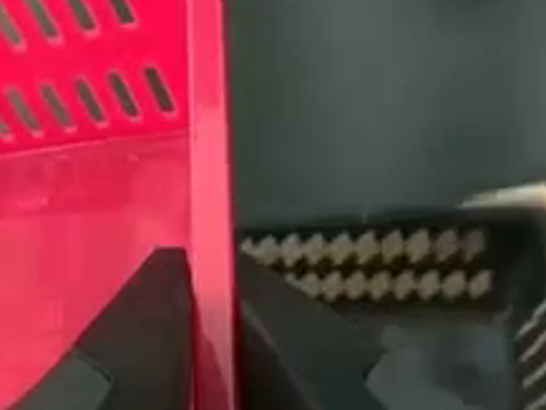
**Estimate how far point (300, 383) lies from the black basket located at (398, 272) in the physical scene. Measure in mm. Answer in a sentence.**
The distance from the black basket located at (398, 272) to point (300, 383) is 172 millimeters.

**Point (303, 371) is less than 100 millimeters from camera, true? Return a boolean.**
True

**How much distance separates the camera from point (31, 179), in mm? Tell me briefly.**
Looking through the camera, point (31, 179) is about 170 millimeters away.

